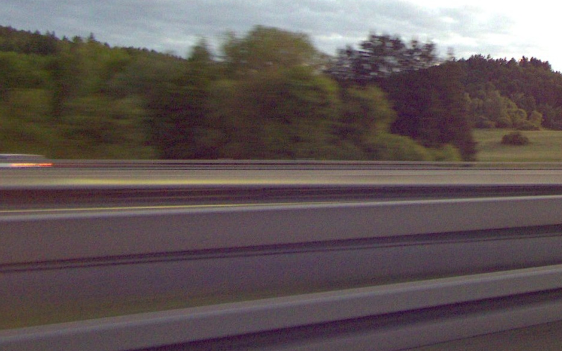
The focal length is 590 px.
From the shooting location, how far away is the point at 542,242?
6.76 m

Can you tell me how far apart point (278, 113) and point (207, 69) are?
18.6 meters

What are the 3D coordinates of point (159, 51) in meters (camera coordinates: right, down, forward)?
(-14.40, -14.64, 75.81)

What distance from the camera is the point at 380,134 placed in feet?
197

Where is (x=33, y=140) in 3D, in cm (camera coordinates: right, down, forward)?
(-1867, -274, 5048)

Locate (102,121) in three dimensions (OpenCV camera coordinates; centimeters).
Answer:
(-1428, -437, 5221)

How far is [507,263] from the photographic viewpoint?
7.69 metres

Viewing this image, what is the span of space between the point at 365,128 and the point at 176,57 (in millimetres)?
28150

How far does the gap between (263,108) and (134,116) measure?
11066 mm

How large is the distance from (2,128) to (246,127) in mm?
19320

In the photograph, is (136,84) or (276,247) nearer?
(276,247)

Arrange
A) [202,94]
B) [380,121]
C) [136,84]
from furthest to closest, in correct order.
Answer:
[136,84] → [202,94] → [380,121]

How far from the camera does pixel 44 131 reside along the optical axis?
51.1 metres

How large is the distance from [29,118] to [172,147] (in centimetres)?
2065

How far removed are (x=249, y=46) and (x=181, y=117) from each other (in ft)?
47.5

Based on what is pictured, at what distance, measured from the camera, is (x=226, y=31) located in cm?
7967

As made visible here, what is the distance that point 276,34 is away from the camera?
2926 inches

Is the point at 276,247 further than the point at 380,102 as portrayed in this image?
No

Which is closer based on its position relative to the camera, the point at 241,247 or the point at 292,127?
the point at 241,247

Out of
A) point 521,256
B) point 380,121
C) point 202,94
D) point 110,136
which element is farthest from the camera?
point 202,94

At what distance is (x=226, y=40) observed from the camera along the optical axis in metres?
78.4

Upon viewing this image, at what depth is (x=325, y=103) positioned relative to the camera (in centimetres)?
5875

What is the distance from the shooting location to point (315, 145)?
186 feet
